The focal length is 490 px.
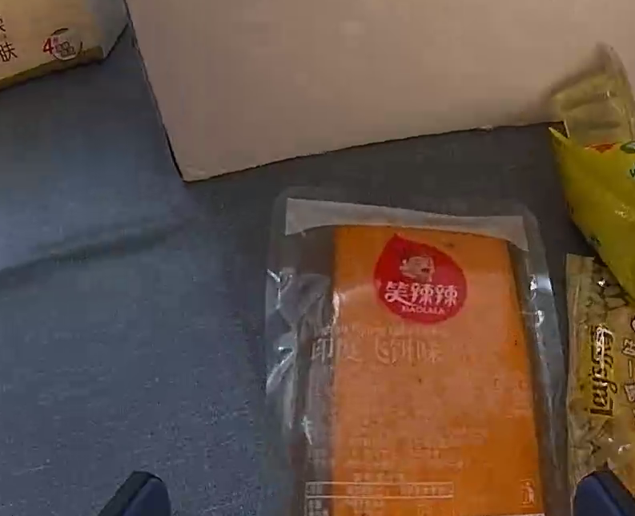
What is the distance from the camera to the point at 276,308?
0.477ft

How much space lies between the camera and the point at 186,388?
0.133 meters

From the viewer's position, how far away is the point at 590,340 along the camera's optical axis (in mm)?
121

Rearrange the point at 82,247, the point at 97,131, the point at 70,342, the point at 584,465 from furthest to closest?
the point at 97,131 > the point at 82,247 > the point at 70,342 > the point at 584,465

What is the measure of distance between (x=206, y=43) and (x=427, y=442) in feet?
0.414

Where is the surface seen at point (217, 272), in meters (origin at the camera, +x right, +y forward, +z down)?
(-0.032, 0.155, 0.004)

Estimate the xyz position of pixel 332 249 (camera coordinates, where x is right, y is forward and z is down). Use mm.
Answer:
(4, 142, -2)

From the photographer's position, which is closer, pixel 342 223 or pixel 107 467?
pixel 107 467

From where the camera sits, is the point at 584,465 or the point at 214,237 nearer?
the point at 584,465

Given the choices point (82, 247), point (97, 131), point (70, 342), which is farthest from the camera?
point (97, 131)

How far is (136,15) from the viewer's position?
12.2 cm

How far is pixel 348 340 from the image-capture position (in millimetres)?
124

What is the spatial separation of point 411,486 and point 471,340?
0.137ft

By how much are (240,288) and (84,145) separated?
115 millimetres

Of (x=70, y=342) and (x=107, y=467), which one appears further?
(x=70, y=342)

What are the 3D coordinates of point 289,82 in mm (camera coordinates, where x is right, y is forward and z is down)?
(-10, 155, -58)

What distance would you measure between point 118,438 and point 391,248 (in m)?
0.095

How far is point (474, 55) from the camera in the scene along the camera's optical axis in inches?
6.26

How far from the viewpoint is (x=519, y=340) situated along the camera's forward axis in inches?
4.86

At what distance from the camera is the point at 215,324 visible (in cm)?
14.4

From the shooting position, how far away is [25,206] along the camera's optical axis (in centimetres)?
18.4

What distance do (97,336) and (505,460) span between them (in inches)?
4.90
